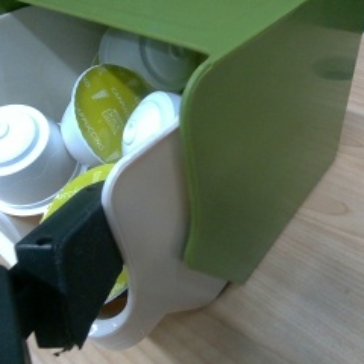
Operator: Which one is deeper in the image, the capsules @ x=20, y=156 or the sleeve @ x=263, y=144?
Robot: the capsules
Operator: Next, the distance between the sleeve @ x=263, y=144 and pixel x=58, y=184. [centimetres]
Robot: 10.9 centimeters
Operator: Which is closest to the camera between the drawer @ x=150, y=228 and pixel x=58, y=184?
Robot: the drawer @ x=150, y=228
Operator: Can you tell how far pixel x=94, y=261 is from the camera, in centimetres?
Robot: 7.5 centimeters
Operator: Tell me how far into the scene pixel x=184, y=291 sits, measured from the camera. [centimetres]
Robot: 13.9 centimeters
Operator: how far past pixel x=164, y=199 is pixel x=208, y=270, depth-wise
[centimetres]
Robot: 4.3 centimeters
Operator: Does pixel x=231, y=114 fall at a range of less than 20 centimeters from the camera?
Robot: yes
